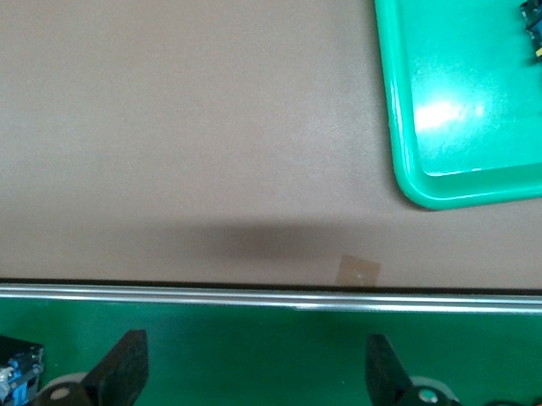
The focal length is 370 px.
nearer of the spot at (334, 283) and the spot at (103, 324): The spot at (103, 324)
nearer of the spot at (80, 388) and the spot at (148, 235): The spot at (80, 388)
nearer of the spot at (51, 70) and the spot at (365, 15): The spot at (365, 15)
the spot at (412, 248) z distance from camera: 0.268 m
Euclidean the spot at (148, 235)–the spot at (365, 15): 0.232 m
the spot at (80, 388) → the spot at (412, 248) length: 0.225 m
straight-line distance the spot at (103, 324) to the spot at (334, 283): 0.159 m
